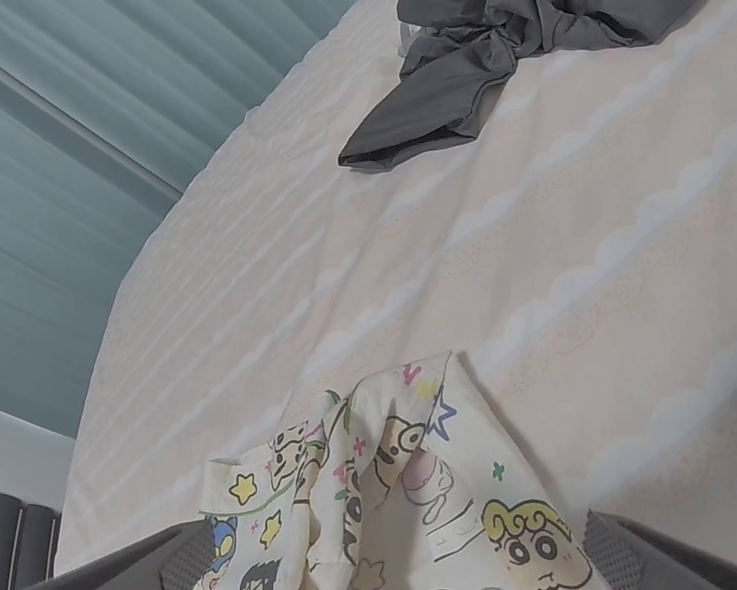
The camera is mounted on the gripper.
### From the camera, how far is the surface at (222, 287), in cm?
About 50.3 centimetres from the camera.

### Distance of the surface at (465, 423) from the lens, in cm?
Around 17.3 centimetres.

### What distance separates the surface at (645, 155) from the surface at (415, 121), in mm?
Best guess: 183 millimetres.

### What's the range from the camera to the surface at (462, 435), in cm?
About 17.2 centimetres.

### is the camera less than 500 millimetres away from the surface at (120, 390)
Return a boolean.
False

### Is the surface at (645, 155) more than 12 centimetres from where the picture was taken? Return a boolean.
True

